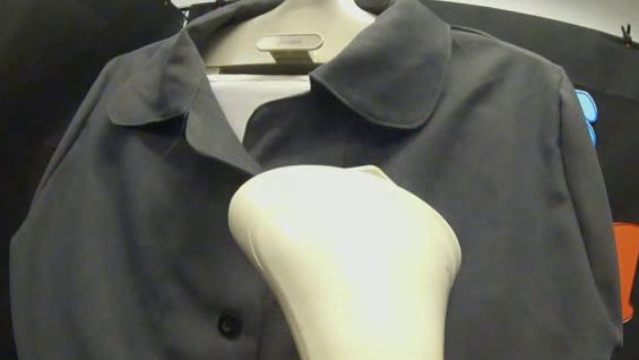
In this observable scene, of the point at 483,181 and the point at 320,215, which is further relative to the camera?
the point at 483,181

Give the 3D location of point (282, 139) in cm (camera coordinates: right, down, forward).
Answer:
(-2.2, -2.7, 21.6)

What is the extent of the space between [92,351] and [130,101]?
20.6 centimetres

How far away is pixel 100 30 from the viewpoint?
2.623 ft

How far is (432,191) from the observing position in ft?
0.631

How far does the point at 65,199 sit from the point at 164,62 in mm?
139

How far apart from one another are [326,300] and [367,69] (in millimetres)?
148

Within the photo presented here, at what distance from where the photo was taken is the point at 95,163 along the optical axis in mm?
244

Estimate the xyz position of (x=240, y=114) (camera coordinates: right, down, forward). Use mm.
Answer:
(-52, -48, 233)

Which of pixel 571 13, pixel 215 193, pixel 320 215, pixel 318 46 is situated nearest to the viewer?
pixel 320 215

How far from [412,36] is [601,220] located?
0.171 m

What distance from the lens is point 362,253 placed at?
0.372 ft

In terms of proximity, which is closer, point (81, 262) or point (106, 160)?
point (81, 262)

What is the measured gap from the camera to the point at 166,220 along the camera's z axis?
21.6 centimetres

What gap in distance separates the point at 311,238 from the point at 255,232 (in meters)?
0.022

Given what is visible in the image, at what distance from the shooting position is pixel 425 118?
0.662 ft

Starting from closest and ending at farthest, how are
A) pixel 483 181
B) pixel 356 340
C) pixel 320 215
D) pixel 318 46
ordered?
pixel 356 340 → pixel 320 215 → pixel 483 181 → pixel 318 46

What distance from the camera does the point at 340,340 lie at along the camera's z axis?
3.93 inches

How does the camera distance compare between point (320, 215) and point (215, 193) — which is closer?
point (320, 215)

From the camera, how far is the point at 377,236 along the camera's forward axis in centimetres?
11.8

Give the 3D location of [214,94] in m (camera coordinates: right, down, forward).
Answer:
(-0.072, -0.066, 0.239)

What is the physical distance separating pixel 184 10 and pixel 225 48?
1282mm

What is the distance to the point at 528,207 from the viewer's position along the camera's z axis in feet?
0.592
